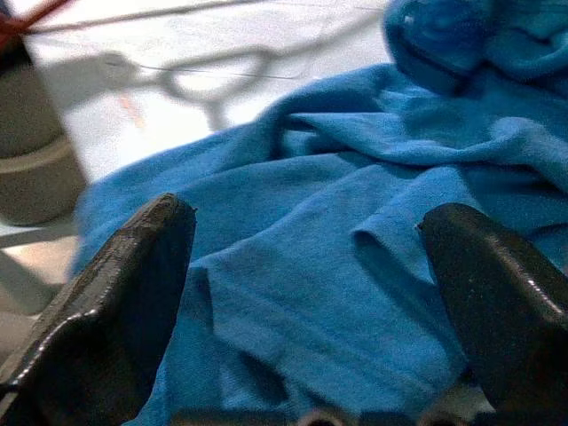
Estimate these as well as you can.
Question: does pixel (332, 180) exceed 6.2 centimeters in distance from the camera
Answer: Yes.

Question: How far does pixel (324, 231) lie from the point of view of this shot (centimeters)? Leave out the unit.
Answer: 11.4

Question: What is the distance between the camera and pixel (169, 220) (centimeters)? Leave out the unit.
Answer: 8.2

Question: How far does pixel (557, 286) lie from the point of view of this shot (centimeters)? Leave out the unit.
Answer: 6.2

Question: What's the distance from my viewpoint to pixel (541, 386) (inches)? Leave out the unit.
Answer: 2.4

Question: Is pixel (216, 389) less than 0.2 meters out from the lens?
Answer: Yes.

